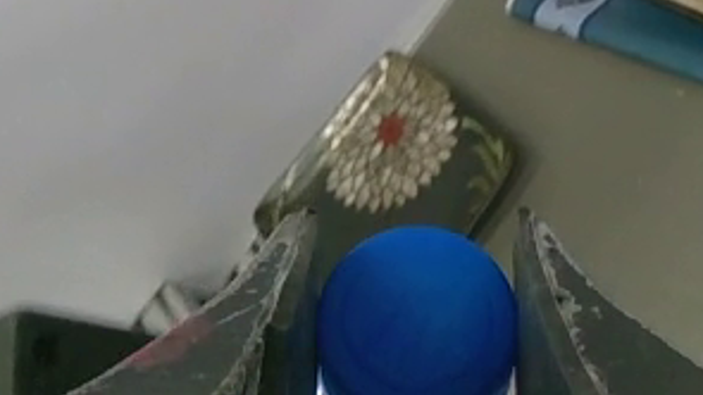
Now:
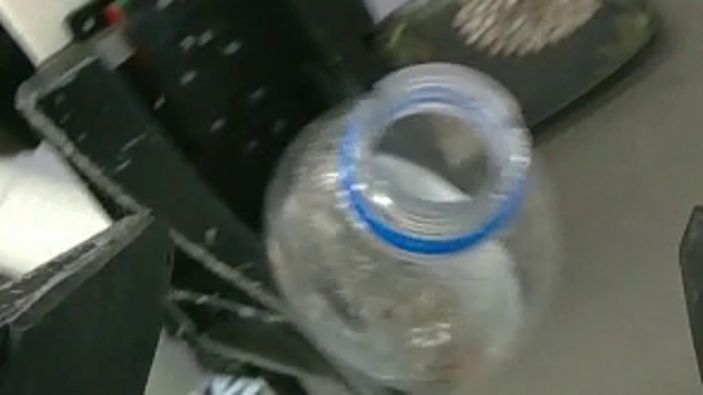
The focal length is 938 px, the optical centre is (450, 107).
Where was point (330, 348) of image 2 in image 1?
moved
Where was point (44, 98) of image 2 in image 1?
moved
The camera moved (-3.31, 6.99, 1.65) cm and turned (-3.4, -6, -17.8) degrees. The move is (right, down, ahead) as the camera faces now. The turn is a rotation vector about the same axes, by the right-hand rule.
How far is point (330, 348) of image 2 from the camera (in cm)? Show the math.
Match in image 1: it moved, so can't triangulate
Estimated depth ~ 19.2 cm
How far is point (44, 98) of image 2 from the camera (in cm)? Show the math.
Match in image 1: it moved, so can't triangulate
Estimated depth ~ 21.9 cm
